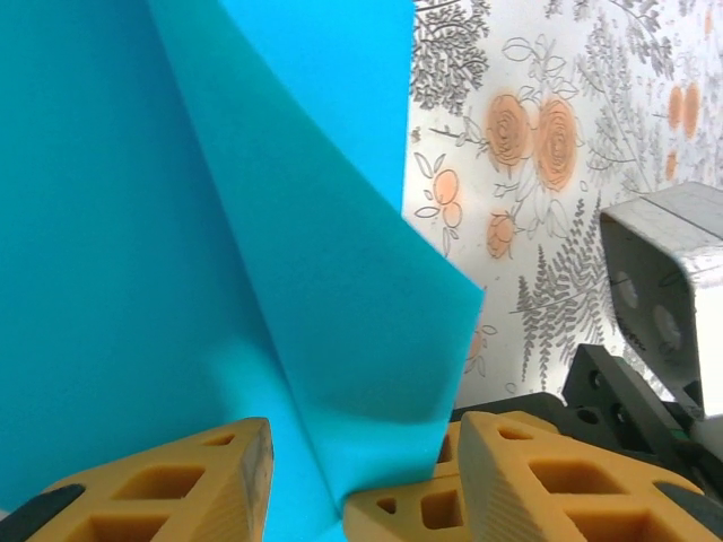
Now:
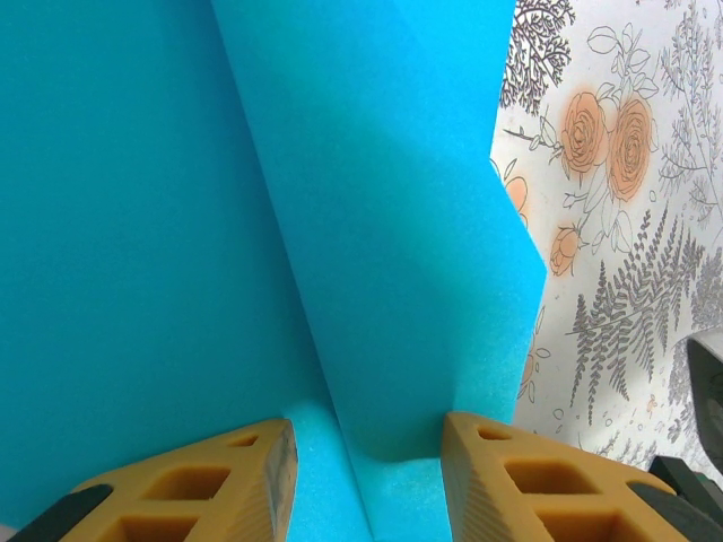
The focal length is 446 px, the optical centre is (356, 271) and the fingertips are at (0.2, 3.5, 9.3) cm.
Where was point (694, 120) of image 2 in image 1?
[617, 117]
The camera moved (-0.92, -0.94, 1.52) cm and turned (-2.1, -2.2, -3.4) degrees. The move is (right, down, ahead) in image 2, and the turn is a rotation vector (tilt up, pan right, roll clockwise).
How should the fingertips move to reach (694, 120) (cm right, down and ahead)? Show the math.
Match in image 1: (617, 117)
Lens distortion: small
Corrected for the turn = (617, 117) rotated by (2.1, 2.2, 3.4) degrees = (654, 111)
Parallax in x = 654 - 694 = -40 px
Pixels from centre = 654 - 356 = 298 px
Depth = (focal length * move right - pixels from centre * move ahead) / parallax = (446 * (-0.92) - 298 * 1.52) / (-40) = (-410.32 - 452.96) / (-40) = -863.28 / (-40) = 21.6 cm
Right of the camera: about 16.6 cm
Down from the camera: about -7.4 cm
Offset = (right, down, depth) - fingertips = (16.6, -7.4, 21.6) - (0.2, 3.5, 9.3) = (16.4, -10.9, 12.3) cm
Would the fingertips close on that exact spot? no
